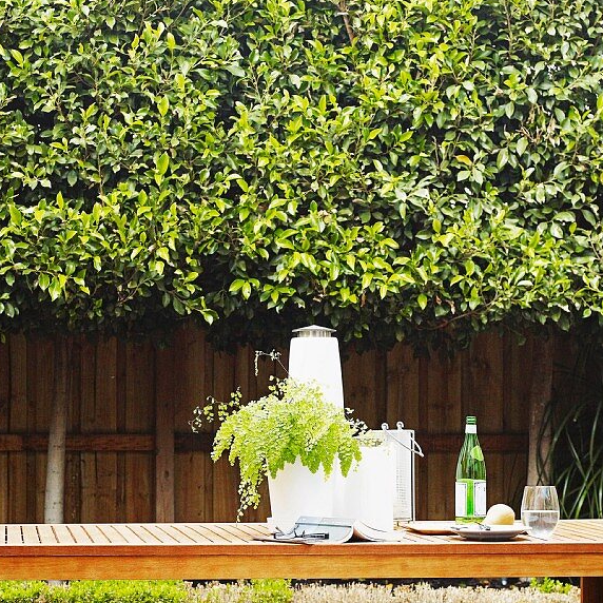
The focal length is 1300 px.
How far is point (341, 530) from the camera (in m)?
3.580
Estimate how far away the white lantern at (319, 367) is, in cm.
383.6
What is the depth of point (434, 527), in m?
3.945
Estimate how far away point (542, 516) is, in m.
3.768
